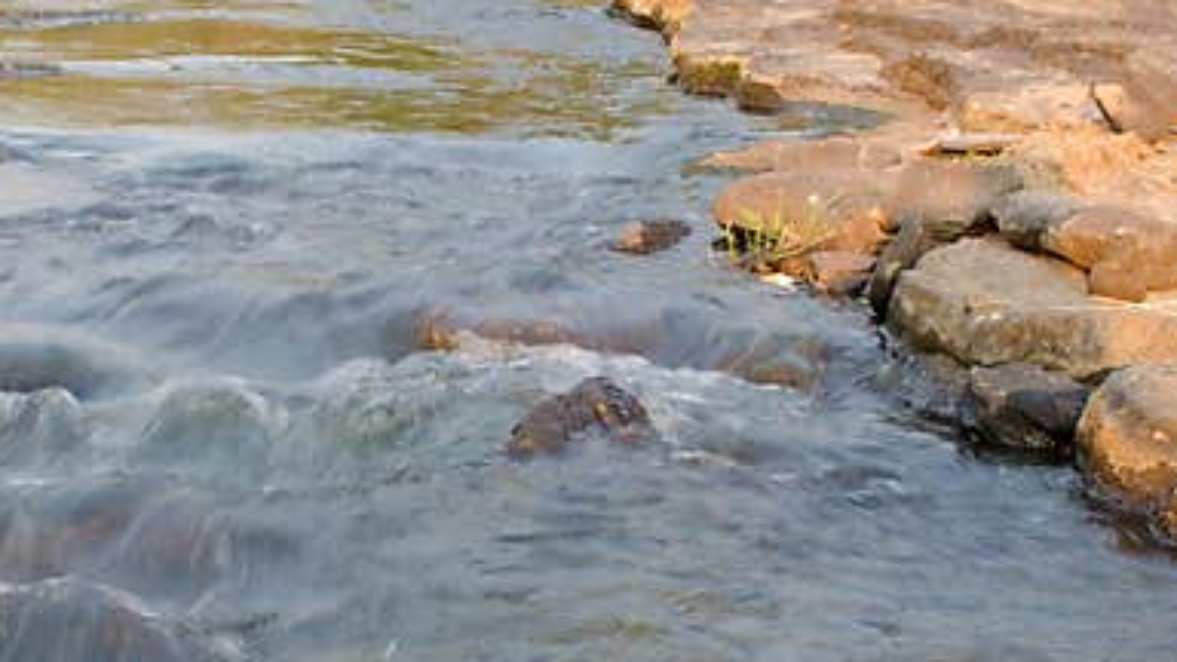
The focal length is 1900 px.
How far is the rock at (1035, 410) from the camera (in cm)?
444.9
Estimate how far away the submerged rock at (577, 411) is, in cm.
457.4
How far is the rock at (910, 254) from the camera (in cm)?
558.6
